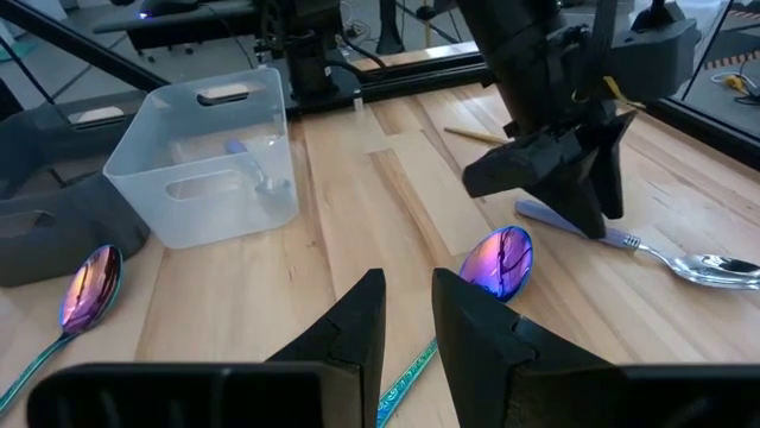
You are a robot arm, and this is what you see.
alignment move for the iridescent spoon located at (93,289)?
A: right: 0.219 m and up: 0.093 m
B: left: 0.219 m and down: 0.093 m
C: left: 0.219 m and up: 0.093 m
D: right: 0.219 m and down: 0.093 m
=> B
How far should you strafe to line up with the lavender-handled silver spoon located at (705,269)?
A: left: 0.210 m
B: right: 0.210 m
=> B
Forward distance along the tool axis, fingertips to the lavender-handled silver spoon located at (705,269)?
A: 0.020 m
B: 0.070 m
C: 0.132 m
D: 0.038 m
=> C
From the fingertips, how far forward (along the gripper axis) is the iridescent spoon located at (93,289)?
A: 0.316 m
B: 0.146 m
=> B
